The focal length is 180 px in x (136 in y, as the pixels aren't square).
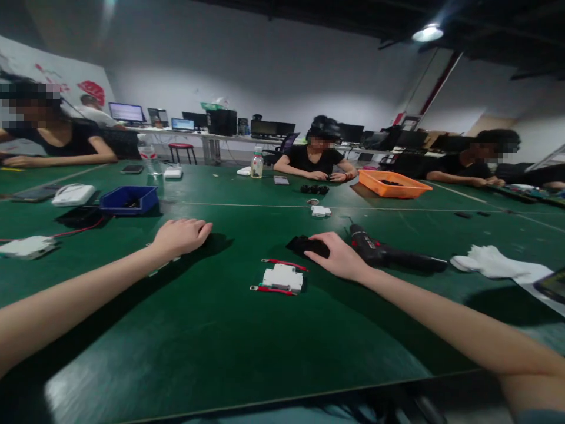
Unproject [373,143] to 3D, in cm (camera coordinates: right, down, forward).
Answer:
(160.3, -160.1, 329.8)

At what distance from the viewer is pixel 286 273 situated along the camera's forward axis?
1.224 feet

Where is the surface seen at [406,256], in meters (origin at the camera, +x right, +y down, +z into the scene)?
(0.295, 0.141, 0.438)

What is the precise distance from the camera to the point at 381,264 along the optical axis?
0.414 meters

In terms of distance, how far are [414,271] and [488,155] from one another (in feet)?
6.042

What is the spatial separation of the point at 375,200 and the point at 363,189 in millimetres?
168

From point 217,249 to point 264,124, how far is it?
3764 millimetres

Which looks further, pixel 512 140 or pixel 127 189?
pixel 512 140

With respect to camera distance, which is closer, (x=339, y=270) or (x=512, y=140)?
(x=339, y=270)

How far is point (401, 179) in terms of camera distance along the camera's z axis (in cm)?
111.0

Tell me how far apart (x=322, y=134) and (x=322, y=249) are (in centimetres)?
103.1

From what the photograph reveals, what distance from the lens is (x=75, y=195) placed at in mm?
580

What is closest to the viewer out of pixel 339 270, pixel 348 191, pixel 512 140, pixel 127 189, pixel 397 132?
pixel 339 270

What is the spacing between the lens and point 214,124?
290.7cm

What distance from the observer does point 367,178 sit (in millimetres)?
1070

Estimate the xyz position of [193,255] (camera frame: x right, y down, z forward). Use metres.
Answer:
(-0.203, 0.131, 0.413)

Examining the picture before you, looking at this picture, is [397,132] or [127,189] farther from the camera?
[397,132]

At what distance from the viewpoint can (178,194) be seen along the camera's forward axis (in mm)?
728

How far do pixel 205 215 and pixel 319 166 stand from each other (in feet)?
3.515

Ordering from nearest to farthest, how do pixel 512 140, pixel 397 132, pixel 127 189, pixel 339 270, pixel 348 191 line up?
pixel 339 270 → pixel 127 189 → pixel 348 191 → pixel 512 140 → pixel 397 132

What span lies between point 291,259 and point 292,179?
0.733 m

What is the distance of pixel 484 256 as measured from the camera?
0.493m

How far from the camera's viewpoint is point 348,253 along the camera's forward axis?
0.372 metres
